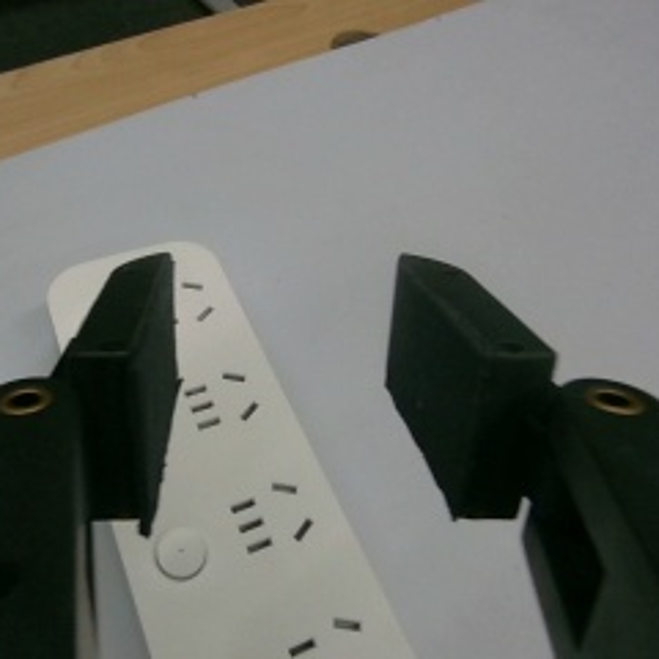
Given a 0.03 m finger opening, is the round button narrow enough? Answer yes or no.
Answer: yes
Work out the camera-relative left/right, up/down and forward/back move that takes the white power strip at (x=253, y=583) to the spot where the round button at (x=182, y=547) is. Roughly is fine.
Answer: 0.02 m left, 0.01 m up, 0.00 m forward
